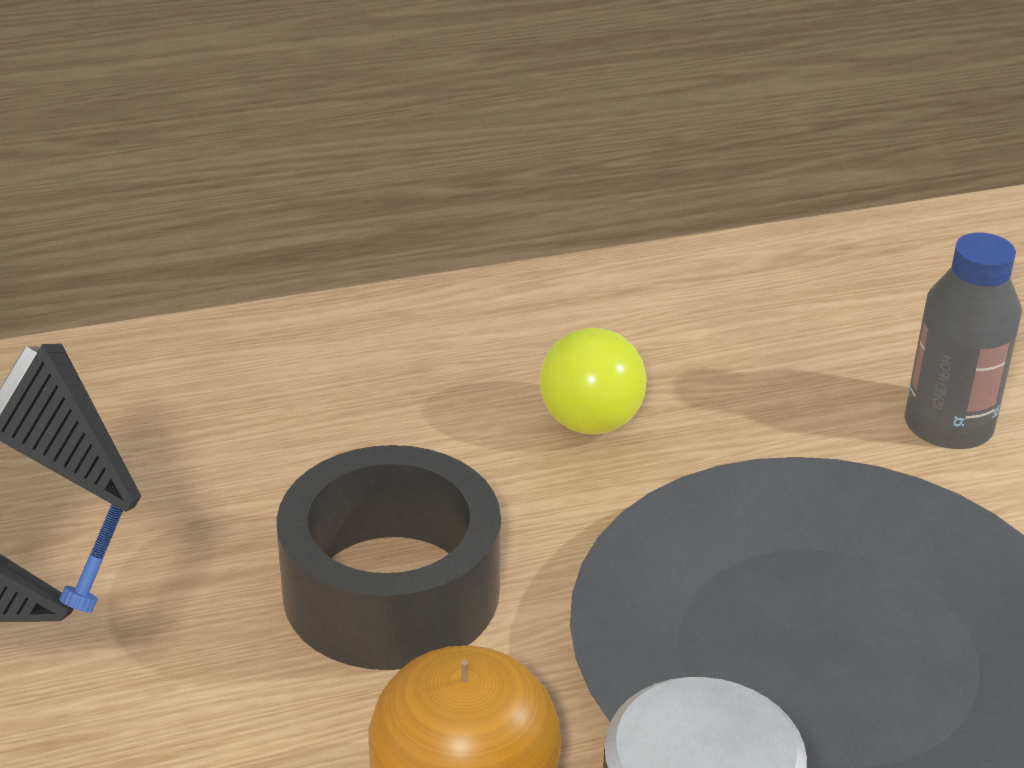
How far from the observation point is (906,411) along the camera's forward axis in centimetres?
99.1

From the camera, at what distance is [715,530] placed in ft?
2.970

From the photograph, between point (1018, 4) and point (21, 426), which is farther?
point (1018, 4)

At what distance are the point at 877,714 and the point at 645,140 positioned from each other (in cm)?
176.3

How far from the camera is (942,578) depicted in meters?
0.886

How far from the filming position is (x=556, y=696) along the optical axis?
0.830m

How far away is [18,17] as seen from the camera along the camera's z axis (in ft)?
9.111

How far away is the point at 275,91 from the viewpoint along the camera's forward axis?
8.555 ft

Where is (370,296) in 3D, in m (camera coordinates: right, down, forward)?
(-0.084, -0.052, 1.078)

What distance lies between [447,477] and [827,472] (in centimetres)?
19.9

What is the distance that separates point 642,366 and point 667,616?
6.09 inches

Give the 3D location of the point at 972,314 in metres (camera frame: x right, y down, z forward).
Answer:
(0.234, -0.035, 0.926)

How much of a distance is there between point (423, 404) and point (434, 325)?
74mm

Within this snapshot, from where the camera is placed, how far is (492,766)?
0.722 metres

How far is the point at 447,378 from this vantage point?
1.016 meters

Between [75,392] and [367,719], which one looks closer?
[75,392]

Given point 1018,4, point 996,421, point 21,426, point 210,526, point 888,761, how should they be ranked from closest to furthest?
point 21,426 < point 888,761 < point 210,526 < point 996,421 < point 1018,4
